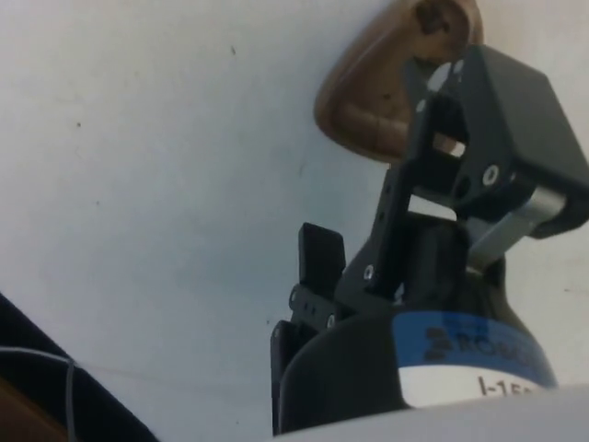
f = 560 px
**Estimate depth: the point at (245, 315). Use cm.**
47.3 cm.

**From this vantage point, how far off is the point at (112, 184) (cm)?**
37.9 cm.

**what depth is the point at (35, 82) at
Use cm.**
32.6 cm.

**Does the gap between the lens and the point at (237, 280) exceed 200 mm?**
Yep.

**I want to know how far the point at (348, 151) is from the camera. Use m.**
0.330 m.

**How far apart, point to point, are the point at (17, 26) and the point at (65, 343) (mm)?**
340 mm.

